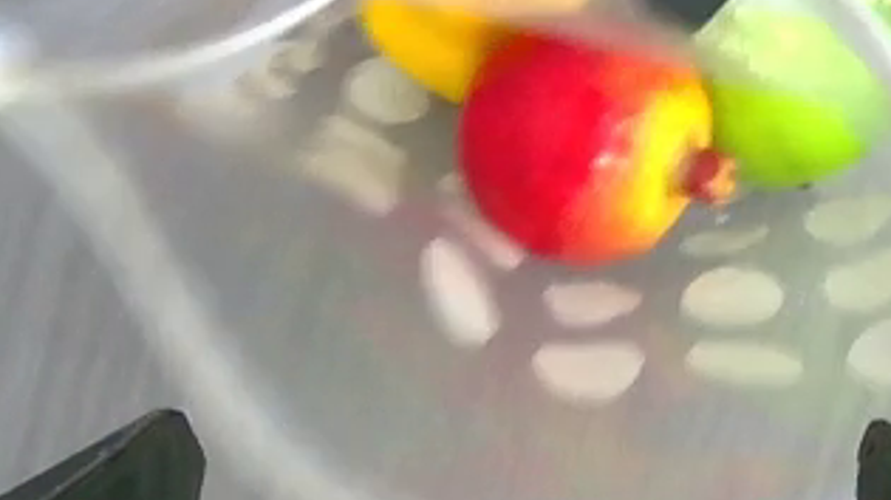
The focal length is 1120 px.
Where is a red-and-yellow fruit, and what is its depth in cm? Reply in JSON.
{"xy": [589, 153], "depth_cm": 31.0}
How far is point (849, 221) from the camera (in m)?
0.412
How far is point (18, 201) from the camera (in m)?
0.412
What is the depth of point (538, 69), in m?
0.313
